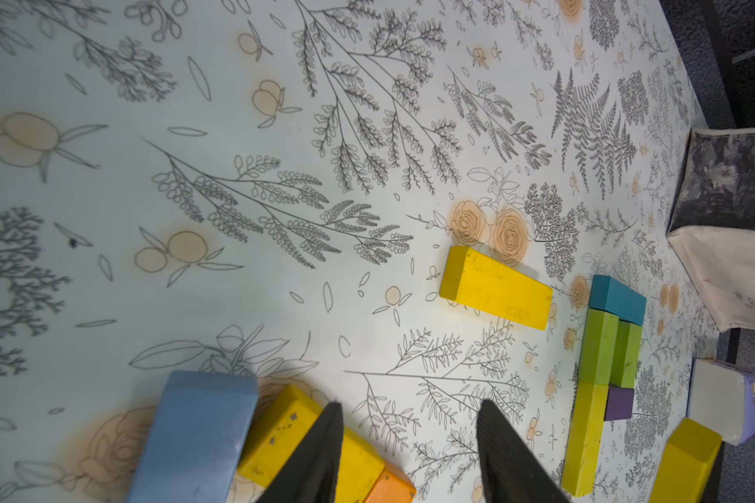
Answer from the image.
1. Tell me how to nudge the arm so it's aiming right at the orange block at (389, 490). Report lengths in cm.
Left by 0.8 centimeters, then down by 7.1 centimeters.
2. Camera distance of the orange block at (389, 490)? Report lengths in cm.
13.8 centimeters.
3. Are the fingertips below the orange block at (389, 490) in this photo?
No.
